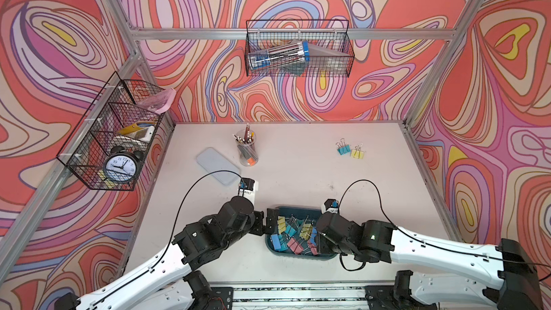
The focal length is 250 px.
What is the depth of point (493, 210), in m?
0.771
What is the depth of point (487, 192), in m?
0.793
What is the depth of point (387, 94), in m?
1.145
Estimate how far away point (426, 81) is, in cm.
107.6
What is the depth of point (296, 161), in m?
1.082
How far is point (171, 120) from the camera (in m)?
1.227
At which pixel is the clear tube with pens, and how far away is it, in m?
(294, 53), 0.797 m
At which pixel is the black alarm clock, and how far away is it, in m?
(121, 167), 0.687 m
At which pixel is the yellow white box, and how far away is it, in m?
(144, 131), 0.756 m
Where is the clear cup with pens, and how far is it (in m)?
(245, 141), 0.948 m
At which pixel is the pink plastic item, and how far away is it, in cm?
(159, 102), 78.6 cm
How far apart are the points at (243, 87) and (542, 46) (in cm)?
95.9
